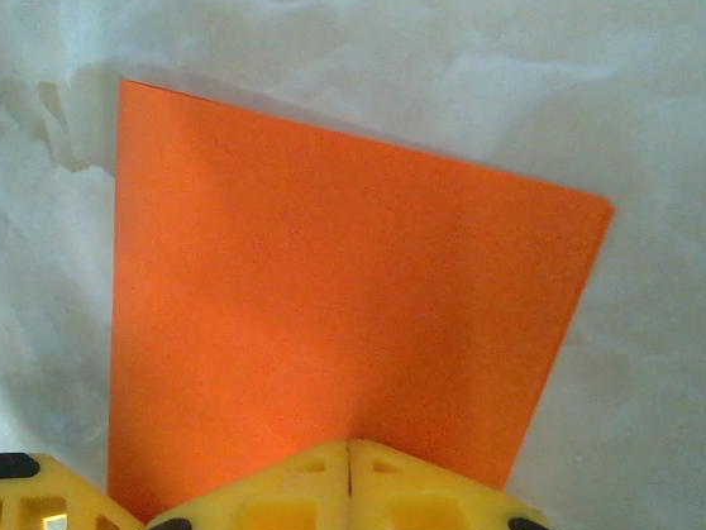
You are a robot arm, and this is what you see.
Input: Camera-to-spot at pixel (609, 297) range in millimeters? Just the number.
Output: 67
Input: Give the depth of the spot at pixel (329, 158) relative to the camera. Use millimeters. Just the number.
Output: 84
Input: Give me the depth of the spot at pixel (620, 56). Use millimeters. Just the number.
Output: 62
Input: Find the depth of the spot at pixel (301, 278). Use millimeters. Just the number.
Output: 91
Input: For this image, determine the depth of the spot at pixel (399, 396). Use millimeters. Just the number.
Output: 85
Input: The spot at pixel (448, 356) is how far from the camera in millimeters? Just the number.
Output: 79
